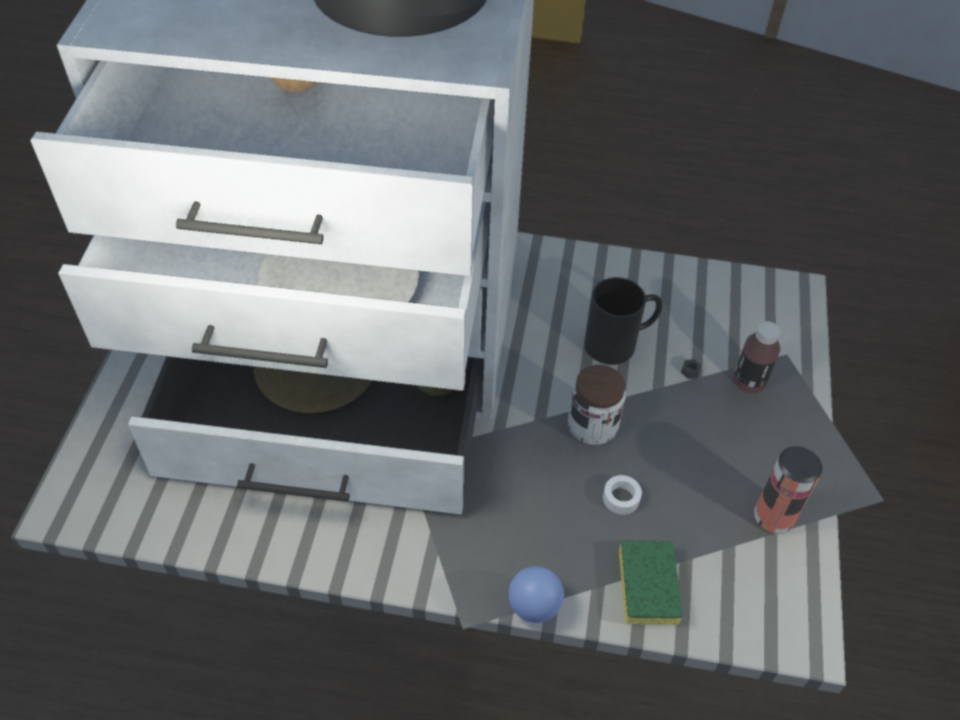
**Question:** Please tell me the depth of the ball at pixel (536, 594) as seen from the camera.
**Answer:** 1.18 m

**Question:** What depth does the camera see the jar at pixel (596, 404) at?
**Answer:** 1.32 m

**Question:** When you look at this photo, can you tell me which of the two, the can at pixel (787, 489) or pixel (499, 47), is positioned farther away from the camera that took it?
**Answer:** The can at pixel (787, 489)

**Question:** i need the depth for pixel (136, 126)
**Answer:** 1.13 m

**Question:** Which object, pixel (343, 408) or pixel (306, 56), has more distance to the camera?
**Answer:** Pixel (343, 408)

